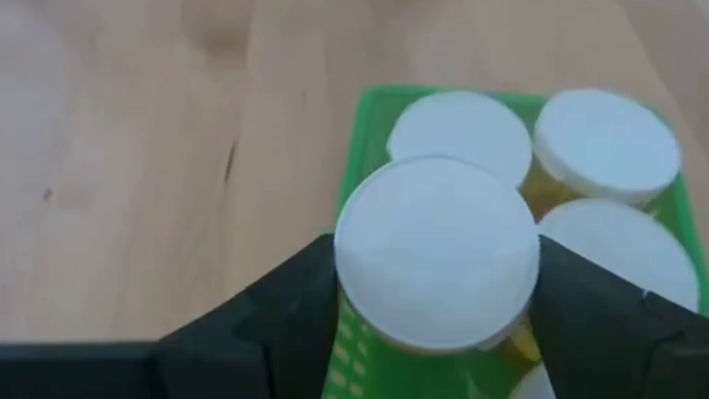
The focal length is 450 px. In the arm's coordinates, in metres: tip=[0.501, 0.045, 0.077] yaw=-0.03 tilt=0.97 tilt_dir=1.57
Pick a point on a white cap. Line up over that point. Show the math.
White cap: pixel (359, 268)
Going straight down, the gripper lands at: (430, 262)
Error right in the image: about -0.017 m
Error up in the image: about -0.007 m
Image right, in the arm's axes = (cos(yaw), sin(yaw)) = (cos(-0.03), sin(-0.03)) = (1.000, -0.030)
Image up, in the arm's axes = (-sin(yaw), cos(yaw)) = (0.030, 1.000)
Move = error right * image right + error up * image up = -0.017 * (1.000, -0.030) + (-0.007) * (0.030, 1.000) = (-0.017, -0.006) m
New position = tip + move = (0.501, 0.045) + (-0.017, -0.006) = (0.484, 0.039) m
Length of the move = sqrt((-0.017)^2 + (-0.006)^2) = 0.018 m
Lined up to begin with (within 0.02 m)? 0.018 < 0.02, so yes
